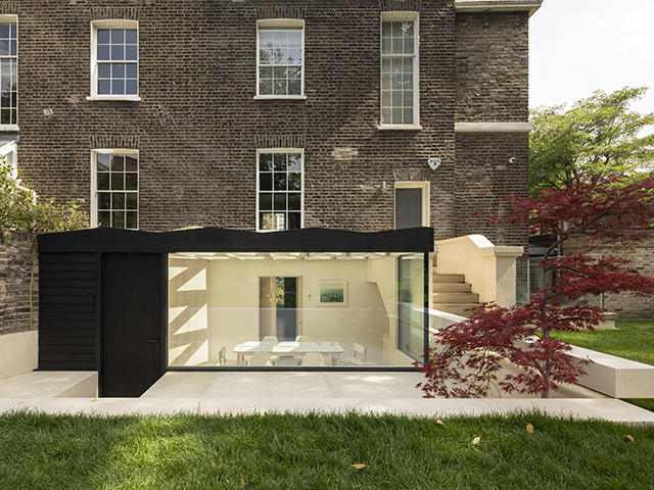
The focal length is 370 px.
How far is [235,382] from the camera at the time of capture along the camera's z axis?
5.85 metres

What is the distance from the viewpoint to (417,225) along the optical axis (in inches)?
452

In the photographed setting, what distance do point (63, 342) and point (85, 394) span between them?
3.66 feet

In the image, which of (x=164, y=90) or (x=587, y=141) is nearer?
(x=164, y=90)

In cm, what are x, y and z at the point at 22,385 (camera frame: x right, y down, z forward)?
(-460, 212, 564)

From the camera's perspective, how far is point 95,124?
10797 mm

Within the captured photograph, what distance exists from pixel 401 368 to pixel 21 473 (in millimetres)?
5161

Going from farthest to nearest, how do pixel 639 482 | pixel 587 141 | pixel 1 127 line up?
pixel 587 141 → pixel 1 127 → pixel 639 482

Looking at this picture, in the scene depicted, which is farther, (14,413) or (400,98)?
(400,98)

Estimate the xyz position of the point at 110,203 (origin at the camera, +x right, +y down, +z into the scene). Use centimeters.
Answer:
(-630, -121, 1088)

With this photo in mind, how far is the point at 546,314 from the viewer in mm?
5008

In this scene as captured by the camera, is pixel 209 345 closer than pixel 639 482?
No

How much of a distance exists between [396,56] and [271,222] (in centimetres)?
625

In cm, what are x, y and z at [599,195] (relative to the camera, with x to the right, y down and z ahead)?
(332, -60, 455)

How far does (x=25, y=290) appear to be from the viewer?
21.0 ft

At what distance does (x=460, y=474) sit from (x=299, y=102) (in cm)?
1017

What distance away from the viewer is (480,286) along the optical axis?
9.14m

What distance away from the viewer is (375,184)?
1096 cm

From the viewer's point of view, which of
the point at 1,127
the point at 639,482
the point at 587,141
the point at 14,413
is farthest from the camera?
the point at 587,141

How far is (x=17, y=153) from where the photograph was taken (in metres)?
10.7

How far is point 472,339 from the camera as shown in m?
4.80

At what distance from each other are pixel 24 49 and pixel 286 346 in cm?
1172

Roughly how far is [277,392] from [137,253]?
3522mm
